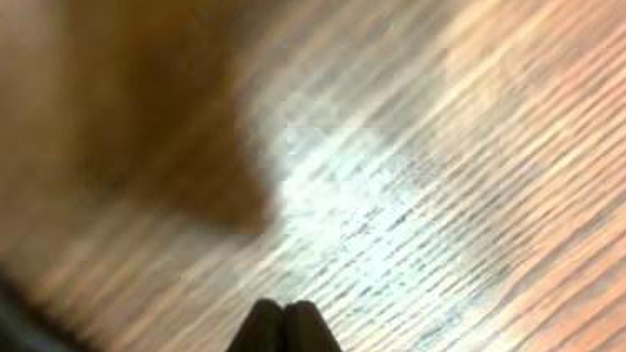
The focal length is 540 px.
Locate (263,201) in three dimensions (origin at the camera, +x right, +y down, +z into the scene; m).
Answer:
(-0.010, 0.005, 0.105)

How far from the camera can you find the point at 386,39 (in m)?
0.094

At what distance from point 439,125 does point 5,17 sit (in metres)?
0.078

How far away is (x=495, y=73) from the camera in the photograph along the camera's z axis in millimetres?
101

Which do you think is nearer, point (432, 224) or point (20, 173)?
point (20, 173)

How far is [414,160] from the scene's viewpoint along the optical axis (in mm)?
107

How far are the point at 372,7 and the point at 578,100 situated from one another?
0.048 meters

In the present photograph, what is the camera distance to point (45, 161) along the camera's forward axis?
0.304ft

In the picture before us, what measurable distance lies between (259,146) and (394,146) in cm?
2.6

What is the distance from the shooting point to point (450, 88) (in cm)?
10.1

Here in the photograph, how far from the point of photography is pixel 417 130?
0.104m

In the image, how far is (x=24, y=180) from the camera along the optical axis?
9.3 centimetres

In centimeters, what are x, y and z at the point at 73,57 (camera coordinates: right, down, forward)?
(-3.9, -1.9, 8.4)

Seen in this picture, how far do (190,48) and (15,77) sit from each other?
29 millimetres

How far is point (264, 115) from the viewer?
0.317 ft

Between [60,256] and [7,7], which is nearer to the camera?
[7,7]

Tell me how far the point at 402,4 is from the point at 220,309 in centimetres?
7.3

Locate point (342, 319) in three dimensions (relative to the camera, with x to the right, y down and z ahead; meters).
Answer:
(0.007, 0.032, 0.125)

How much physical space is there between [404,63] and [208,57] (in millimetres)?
35

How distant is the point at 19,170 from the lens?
9.2 cm

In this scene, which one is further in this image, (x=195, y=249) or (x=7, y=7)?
(x=195, y=249)
